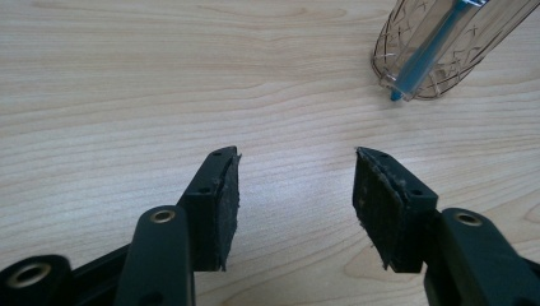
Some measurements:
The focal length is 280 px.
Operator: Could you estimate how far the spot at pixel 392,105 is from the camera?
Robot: 207mm.
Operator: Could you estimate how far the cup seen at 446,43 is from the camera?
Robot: 148mm.
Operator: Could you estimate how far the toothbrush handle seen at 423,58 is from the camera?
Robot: 160mm.
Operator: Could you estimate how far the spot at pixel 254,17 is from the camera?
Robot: 237mm.
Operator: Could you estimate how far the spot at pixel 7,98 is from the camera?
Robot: 154mm.
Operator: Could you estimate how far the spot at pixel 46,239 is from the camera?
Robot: 120mm.
